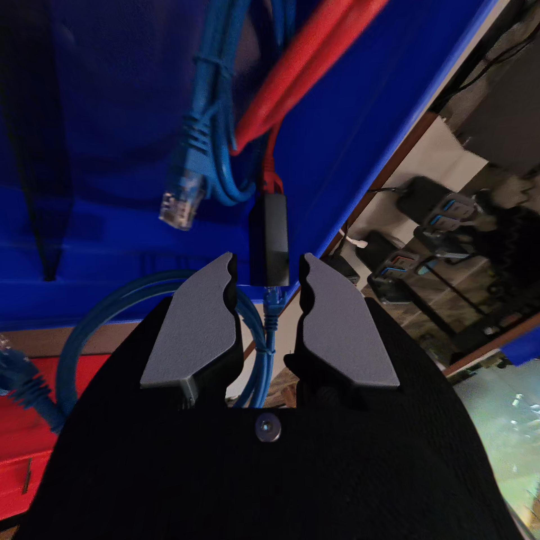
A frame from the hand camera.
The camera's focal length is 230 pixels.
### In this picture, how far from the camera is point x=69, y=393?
0.111 metres

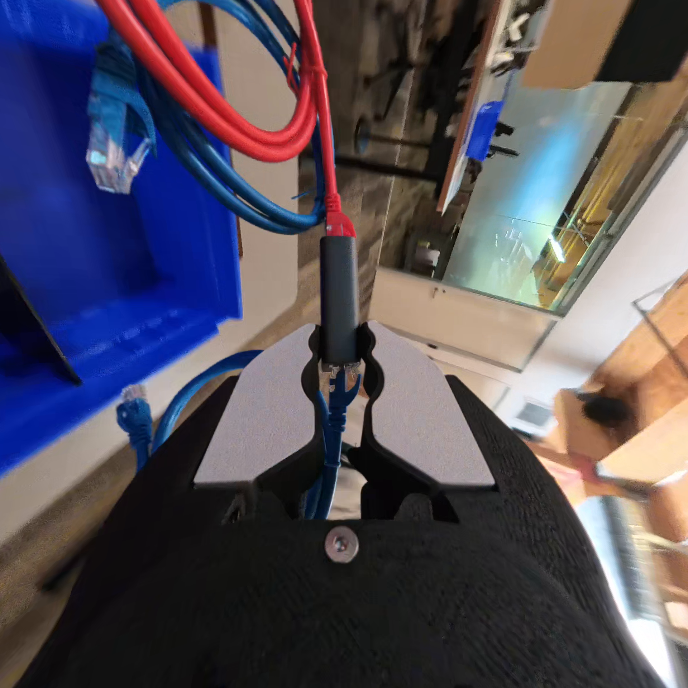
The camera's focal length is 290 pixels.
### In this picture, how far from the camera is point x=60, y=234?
0.228 metres

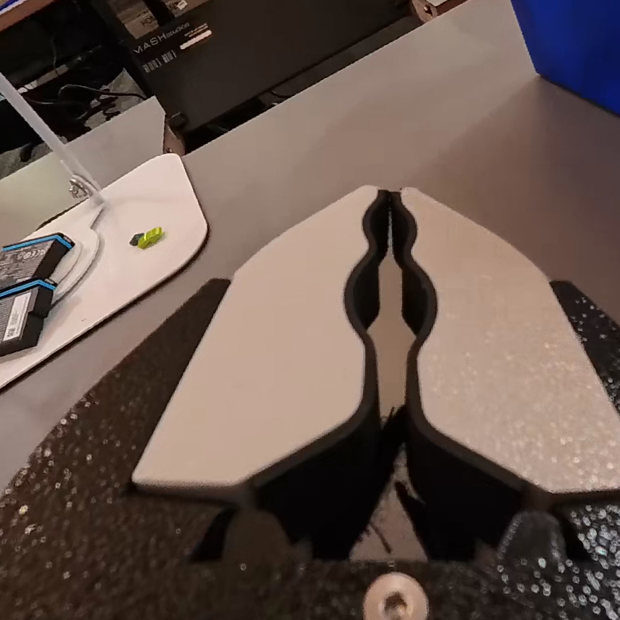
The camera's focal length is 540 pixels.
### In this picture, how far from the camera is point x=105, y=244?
0.389 metres

